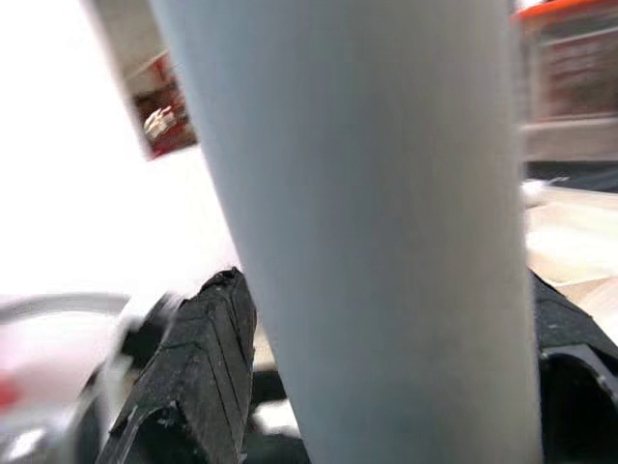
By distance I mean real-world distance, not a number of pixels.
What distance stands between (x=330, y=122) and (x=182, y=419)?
48 millimetres

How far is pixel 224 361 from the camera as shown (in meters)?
0.074

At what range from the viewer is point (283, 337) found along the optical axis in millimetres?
57

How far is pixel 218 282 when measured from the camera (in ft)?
0.295

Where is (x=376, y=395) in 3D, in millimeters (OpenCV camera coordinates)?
(9, 24, 55)

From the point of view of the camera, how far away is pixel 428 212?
0.048 meters

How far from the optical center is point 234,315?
8.3cm

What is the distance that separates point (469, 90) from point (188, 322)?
0.060 meters

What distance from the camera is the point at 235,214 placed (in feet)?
0.174

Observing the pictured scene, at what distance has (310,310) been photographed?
0.053 metres

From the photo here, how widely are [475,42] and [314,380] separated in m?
0.049

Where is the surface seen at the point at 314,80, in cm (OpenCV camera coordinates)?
(0.1, -1.6, 4.2)

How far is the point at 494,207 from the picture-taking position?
0.050 metres

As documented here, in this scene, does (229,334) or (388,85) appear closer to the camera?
(388,85)

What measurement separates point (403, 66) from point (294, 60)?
0.012 meters

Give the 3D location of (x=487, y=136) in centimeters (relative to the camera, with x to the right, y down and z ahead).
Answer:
(2.1, -1.1, 4.7)

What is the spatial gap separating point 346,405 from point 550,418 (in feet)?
0.101

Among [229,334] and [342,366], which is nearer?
[342,366]

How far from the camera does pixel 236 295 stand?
0.085 metres
